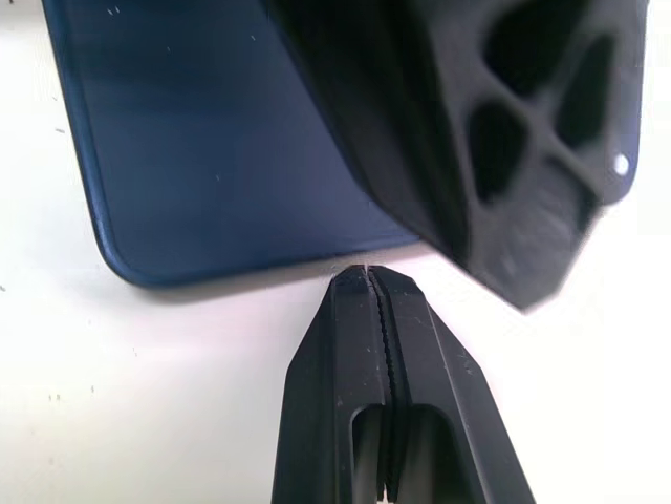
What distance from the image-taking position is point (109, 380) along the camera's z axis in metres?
0.09

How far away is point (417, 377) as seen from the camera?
59 millimetres

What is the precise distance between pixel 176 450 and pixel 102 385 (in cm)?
2.2

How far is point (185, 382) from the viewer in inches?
3.78

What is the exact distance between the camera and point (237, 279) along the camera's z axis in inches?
3.90

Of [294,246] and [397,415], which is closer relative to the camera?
[397,415]

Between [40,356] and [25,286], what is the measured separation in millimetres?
16

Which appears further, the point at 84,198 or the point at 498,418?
the point at 84,198

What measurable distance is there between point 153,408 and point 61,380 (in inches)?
0.83

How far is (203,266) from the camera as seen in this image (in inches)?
3.72

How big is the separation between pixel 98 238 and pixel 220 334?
0.115 ft

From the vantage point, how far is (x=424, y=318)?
0.07 m

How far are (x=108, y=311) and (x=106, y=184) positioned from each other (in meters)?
0.03

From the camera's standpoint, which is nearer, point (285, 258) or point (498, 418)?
point (498, 418)

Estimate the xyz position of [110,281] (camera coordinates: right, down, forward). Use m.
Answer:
(-0.051, 0.007, 0.095)

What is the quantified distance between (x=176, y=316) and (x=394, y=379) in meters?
0.06

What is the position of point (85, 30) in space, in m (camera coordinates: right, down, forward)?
(-0.057, -0.051, 0.095)

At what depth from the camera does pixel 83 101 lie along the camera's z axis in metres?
0.09

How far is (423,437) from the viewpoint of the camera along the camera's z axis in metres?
0.06

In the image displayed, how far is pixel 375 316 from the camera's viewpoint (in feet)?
0.23

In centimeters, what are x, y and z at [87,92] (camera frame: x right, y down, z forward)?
(-5.4, -3.6, 9.2)
